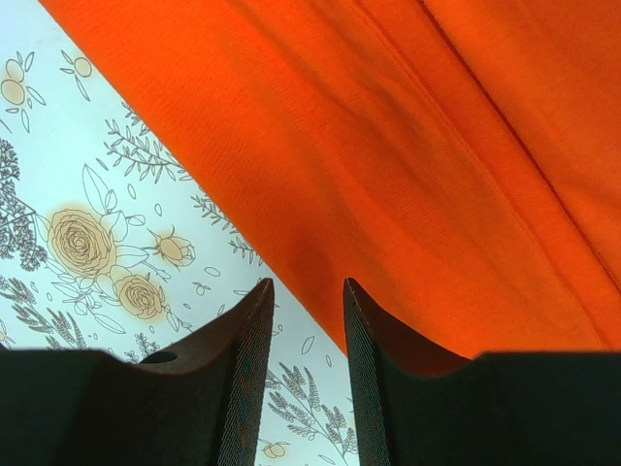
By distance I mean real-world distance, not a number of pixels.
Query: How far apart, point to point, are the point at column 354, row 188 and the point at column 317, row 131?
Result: About 1 in.
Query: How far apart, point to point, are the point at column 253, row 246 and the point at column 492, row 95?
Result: About 4 in.
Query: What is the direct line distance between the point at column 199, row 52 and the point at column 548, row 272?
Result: About 6 in.
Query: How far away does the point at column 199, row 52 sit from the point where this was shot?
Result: About 6 in.
